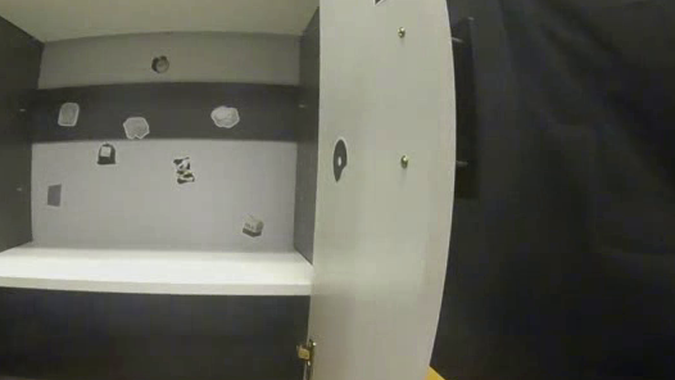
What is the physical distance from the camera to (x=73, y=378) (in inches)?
18.85

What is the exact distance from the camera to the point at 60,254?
0.545 meters

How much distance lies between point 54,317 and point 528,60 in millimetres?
1373

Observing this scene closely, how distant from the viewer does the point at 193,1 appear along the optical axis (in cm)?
54.2

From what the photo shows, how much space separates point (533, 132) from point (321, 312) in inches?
34.45

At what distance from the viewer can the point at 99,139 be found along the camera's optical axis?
65.0 centimetres

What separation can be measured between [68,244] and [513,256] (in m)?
1.074

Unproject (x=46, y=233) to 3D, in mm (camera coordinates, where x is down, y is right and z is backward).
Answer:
(74, -537, -621)

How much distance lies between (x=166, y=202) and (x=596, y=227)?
3.247 feet

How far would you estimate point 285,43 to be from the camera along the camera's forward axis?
0.743 meters

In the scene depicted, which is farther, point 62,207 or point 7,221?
point 62,207

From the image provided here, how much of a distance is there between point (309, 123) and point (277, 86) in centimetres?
19.0

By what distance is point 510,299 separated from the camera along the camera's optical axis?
3.427 feet

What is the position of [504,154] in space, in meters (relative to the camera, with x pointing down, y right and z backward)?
(-0.118, 0.448, -1.032)

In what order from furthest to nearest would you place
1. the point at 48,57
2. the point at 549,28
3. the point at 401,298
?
1. the point at 549,28
2. the point at 48,57
3. the point at 401,298

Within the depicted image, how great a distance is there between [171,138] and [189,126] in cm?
4.0

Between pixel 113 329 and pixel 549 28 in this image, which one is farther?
pixel 549 28

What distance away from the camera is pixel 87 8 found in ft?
1.615

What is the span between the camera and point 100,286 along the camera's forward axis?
1.348ft

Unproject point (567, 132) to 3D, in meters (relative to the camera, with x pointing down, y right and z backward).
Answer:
(-0.191, 0.612, -0.957)

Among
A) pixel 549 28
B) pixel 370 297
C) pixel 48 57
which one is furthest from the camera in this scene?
pixel 549 28

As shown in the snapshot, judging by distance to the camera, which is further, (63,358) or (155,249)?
(155,249)

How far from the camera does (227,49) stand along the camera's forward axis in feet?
2.338
